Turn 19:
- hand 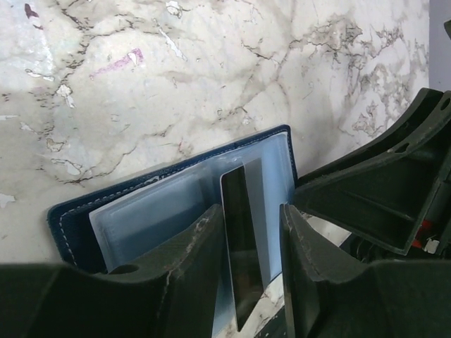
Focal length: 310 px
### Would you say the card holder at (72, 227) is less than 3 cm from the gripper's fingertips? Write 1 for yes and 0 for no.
0

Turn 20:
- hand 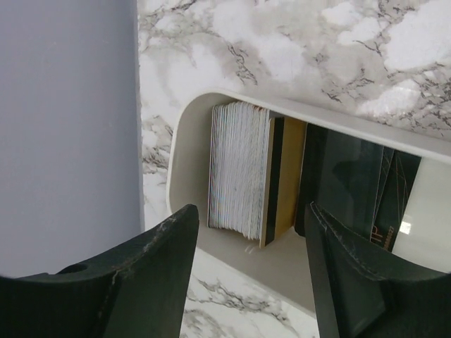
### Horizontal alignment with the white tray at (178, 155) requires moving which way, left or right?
left

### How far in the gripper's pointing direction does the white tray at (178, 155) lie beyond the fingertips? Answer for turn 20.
around 5.2 cm

